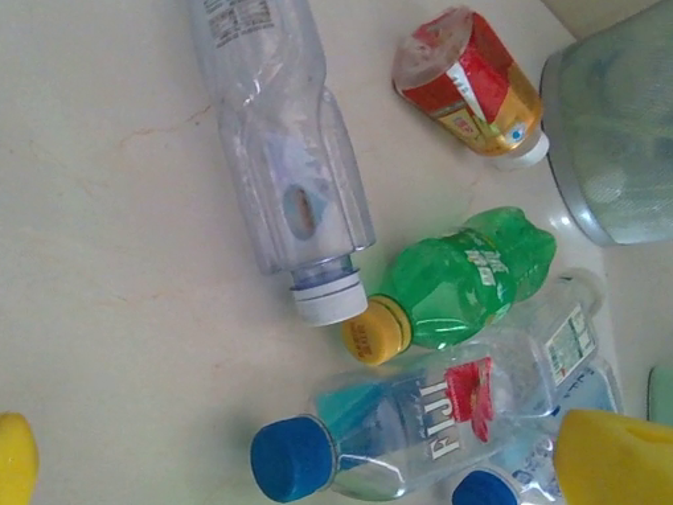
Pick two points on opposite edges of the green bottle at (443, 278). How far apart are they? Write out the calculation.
Actual size ≈ 5.5 cm
Endpoints: (424, 240), (471, 334)
Apparent size = √((471 − 424)² + (334 − 240)²) = 105 px
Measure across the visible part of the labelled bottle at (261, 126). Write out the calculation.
Actual size ≈ 5.3 cm
Endpoints: (220, 139), (336, 105)
Apparent size = √((336 − 220)² + (139 − 105)²) = 121 px
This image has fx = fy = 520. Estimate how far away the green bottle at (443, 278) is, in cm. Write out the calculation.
Distance from the camera = focal length × actual size / apparent size = 520 × 5.5 / 105 = 27.2 cm
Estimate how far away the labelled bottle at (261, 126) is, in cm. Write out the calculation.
Distance from the camera = focal length × actual size / apparent size = 520 × 5.3 / 121 = 22.8 cm
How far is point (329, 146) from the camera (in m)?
0.223
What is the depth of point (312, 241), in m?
0.217
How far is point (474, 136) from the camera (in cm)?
35.4
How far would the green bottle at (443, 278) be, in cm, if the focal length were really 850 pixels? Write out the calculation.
Distance from the camera = focal length × actual size / apparent size = 850 × 5.5 / 105 = 44.5 cm
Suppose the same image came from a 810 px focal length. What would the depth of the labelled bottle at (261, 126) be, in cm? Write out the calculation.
Distance from the camera = focal length × actual size / apparent size = 810 × 5.3 / 121 = 35.5 cm
